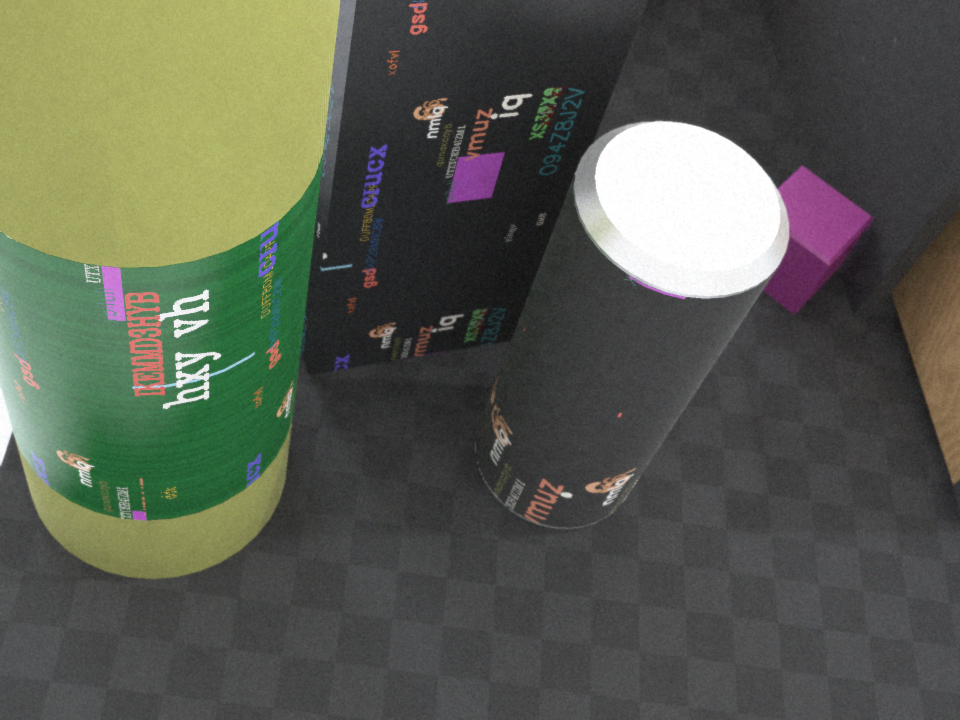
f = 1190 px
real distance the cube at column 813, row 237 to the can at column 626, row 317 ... 16.7 cm
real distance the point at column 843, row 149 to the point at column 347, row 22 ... 25.4 cm
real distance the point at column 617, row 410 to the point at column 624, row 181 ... 6.4 cm
